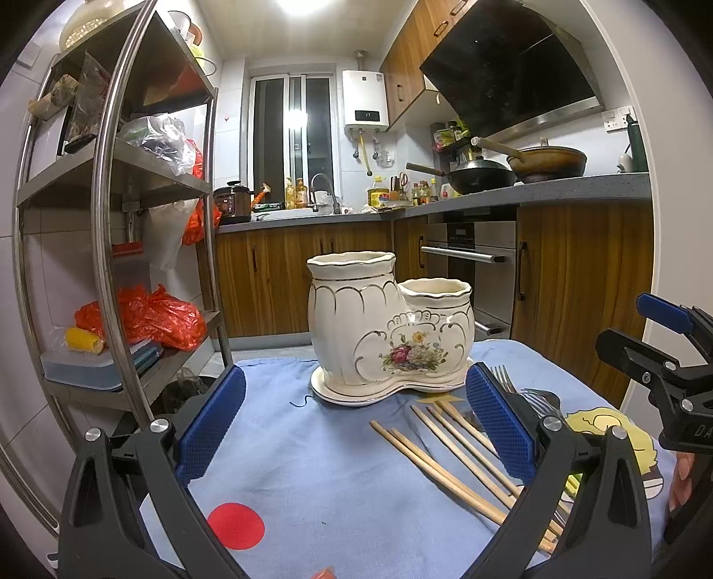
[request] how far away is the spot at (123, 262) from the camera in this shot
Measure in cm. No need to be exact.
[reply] The z-distance from the camera to the spot at (123, 262) is 59 cm.
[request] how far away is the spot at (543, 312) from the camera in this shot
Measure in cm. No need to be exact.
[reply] The z-distance from the camera to the spot at (543, 312) is 53 cm.
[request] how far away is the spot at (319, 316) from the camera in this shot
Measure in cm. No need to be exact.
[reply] The z-distance from the camera to the spot at (319, 316) is 24 cm.
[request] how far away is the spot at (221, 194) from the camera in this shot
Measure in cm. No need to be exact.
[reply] The z-distance from the camera to the spot at (221, 194) is 149 cm.
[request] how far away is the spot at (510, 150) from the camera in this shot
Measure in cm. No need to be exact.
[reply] The z-distance from the camera to the spot at (510, 150) is 67 cm.
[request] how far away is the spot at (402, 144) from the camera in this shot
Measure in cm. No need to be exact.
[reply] The z-distance from the camera to the spot at (402, 144) is 187 cm.
